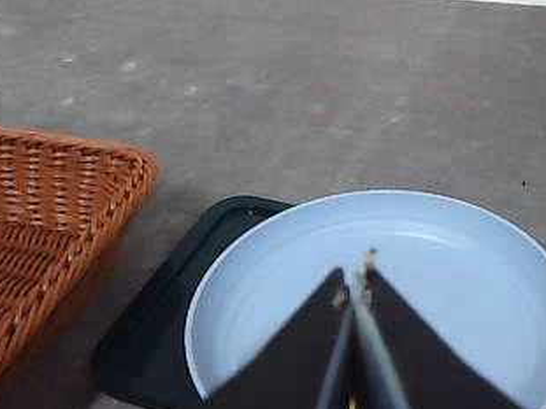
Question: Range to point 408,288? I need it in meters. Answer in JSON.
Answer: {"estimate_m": 0.442}

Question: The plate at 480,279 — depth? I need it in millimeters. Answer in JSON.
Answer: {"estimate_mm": 435}

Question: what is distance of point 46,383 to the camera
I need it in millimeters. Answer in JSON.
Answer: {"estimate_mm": 438}

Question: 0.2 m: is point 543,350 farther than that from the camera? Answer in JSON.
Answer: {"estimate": true}

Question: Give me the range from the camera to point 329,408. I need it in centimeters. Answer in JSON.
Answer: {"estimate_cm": 9.9}

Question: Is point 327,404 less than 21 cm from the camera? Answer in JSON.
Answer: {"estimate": true}

